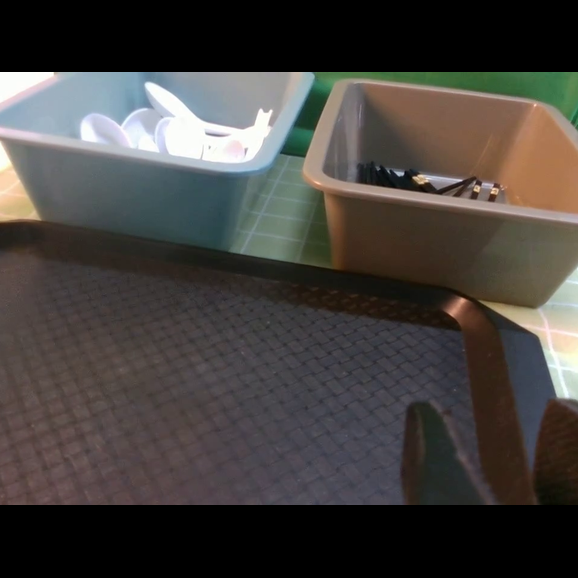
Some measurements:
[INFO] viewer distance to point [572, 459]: 9.6 centimetres
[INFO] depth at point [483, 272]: 36.2 centimetres
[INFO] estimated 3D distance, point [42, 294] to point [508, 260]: 31.2 centimetres
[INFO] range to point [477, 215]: 32.8 centimetres
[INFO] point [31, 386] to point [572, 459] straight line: 28.5 centimetres
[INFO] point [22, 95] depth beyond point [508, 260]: 8.0 centimetres
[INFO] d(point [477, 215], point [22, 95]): 35.6 centimetres
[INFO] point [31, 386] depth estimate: 30.5 centimetres
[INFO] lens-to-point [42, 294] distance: 37.5 centimetres
